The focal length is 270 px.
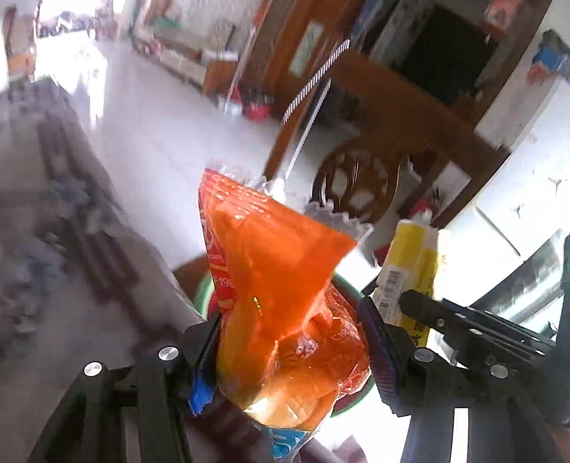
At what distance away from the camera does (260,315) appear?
8.3 centimetres

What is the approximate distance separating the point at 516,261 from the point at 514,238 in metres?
0.139

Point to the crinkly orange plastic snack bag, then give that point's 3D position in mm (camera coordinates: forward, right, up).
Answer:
[279, 292], at (85, -2, -19)

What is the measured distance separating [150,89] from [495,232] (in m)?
2.775

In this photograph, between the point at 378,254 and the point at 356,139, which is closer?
the point at 356,139

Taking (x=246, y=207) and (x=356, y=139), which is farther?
(x=356, y=139)

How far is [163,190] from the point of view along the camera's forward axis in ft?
4.184

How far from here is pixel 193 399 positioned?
0.065 m

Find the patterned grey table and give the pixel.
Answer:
(34, 248)

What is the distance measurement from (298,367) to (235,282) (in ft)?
0.120

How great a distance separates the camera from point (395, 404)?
0.210ft

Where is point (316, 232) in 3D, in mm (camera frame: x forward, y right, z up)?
(90, 10, 0)

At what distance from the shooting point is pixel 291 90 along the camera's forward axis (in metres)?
2.036

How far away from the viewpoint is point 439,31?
216.2 centimetres

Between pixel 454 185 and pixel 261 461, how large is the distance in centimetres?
184.0

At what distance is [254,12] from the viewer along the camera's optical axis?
1876mm

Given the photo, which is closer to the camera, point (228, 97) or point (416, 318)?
point (416, 318)

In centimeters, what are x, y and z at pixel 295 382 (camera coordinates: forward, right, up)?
(8.2, 0.3, -5.1)

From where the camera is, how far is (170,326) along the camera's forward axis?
18.2 cm
